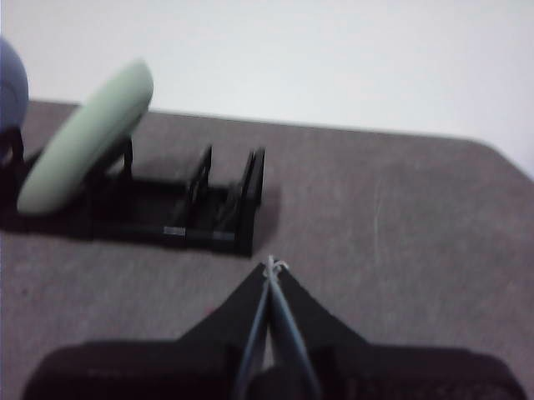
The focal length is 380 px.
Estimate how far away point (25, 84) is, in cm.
45.3
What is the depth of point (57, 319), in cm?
30.2
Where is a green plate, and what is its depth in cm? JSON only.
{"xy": [84, 146], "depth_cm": 32.1}
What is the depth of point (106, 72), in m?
0.749
